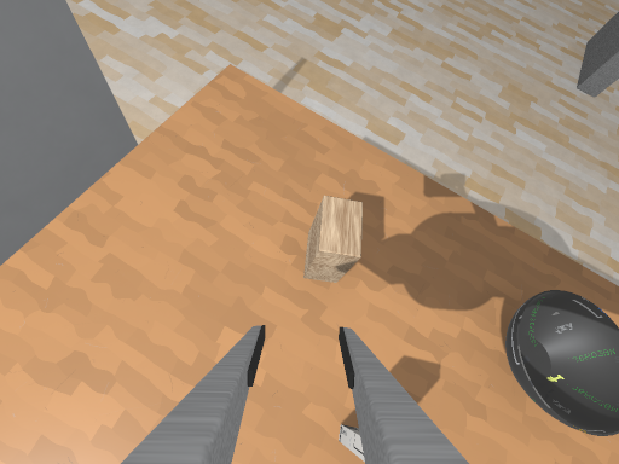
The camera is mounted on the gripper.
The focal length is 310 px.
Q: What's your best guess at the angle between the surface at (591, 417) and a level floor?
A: 62°
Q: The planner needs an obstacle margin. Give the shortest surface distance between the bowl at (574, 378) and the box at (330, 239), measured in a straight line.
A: 5.4 inches
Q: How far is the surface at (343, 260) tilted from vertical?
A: 1°
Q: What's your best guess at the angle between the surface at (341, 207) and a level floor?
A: 0°
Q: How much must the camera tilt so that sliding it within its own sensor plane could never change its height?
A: 26°
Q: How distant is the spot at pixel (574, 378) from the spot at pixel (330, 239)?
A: 9.9 inches
